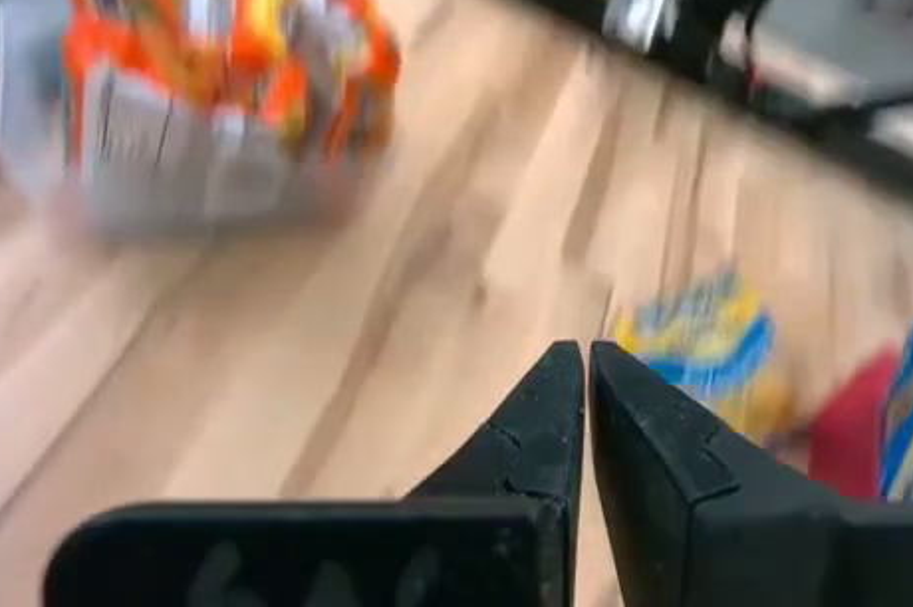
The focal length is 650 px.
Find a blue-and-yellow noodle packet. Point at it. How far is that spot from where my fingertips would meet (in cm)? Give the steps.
Where the fingertips would meet: at (587, 368), depth: about 11.0 cm
Blue-and-yellow noodle packet: at (695, 332), depth: about 39.2 cm
Ahead = object depth - fingertip depth = 39.2 - 11.0 = 28.2 cm
Right of the fingertips: about 9.2 cm
Down from the fingertips: about 2.7 cm
Straight-line distance = sqrt(ahead^2 + right^2 + down^2) = sqrt(28.2^2 + 9.2^2 + 2.7^2) = 29.8 cm
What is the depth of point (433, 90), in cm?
49.9
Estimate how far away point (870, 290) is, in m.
0.544
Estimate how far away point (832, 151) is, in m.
0.639
